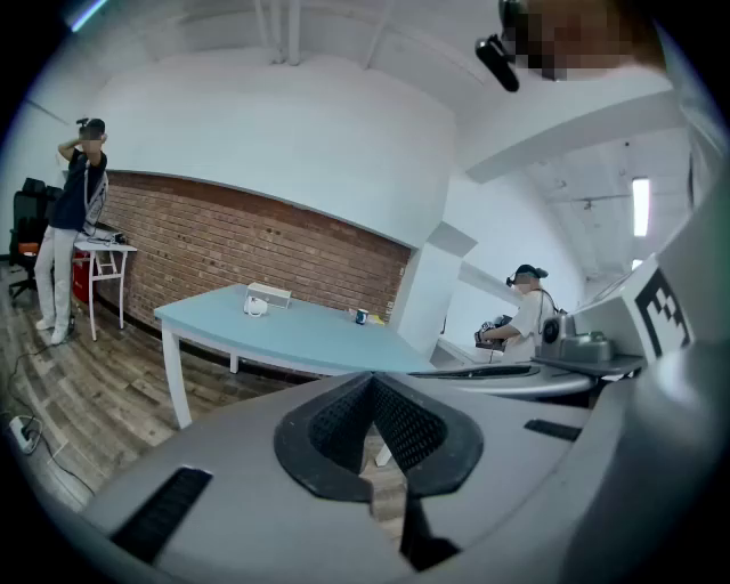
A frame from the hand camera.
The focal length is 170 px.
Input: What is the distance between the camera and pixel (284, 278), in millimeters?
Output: 1191 millimeters.
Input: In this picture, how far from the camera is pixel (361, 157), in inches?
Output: 42.3 inches.
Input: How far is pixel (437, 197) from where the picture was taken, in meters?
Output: 1.201 meters.
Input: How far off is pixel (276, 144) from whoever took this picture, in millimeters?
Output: 909 millimeters.
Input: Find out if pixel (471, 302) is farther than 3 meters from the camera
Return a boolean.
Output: False
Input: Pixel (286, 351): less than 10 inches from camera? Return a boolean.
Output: False
